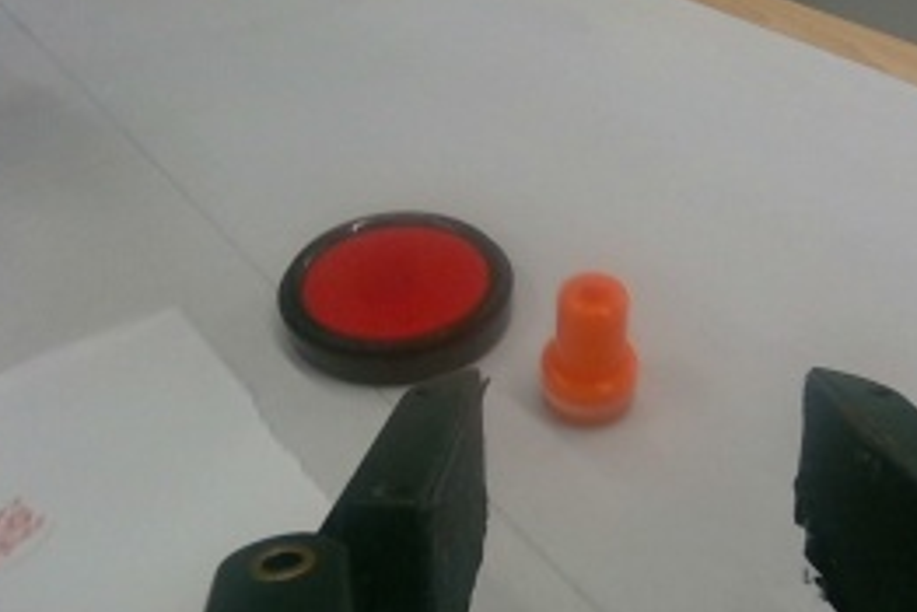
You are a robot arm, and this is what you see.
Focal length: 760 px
Q: Confirm or deny: the stamp is wider than 49mm. (yes/no)
A: No.
Q: How long is the stamp at its longest point (millimeters)? Number only.
A: 40
Q: What's the camera's distance to the stamp (millimeters)? Number only.
A: 192
